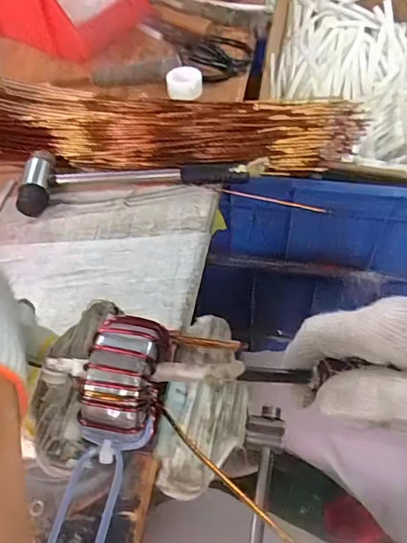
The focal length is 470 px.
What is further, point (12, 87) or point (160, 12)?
point (160, 12)

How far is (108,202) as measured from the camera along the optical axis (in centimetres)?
55.0

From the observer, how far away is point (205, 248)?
0.507 meters

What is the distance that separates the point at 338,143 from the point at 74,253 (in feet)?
1.116

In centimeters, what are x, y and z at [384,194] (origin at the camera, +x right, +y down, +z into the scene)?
(25.4, -10.7, 67.1)

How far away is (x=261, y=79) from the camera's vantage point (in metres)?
0.763

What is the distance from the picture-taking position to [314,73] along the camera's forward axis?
0.804 metres

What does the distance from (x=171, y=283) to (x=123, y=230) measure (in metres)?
0.090

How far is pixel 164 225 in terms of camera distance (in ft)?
1.718

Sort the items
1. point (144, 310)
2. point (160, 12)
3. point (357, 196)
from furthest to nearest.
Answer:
point (160, 12) → point (357, 196) → point (144, 310)

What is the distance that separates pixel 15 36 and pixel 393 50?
63.1 centimetres

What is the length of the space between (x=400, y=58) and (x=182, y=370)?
2.565 feet

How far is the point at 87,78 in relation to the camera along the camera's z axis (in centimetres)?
70.4

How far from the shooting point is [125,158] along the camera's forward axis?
57.6cm

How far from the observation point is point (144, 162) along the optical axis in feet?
1.880

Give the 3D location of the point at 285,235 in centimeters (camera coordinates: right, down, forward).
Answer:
(13.4, -5.8, 77.3)

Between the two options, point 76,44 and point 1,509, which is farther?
point 76,44

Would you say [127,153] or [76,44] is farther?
[76,44]

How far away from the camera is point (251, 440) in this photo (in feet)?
1.025

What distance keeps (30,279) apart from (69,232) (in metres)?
0.073

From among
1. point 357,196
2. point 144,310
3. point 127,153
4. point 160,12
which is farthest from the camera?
point 160,12

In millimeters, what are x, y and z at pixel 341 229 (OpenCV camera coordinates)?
(214, -64, 740)

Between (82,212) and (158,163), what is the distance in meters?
0.107
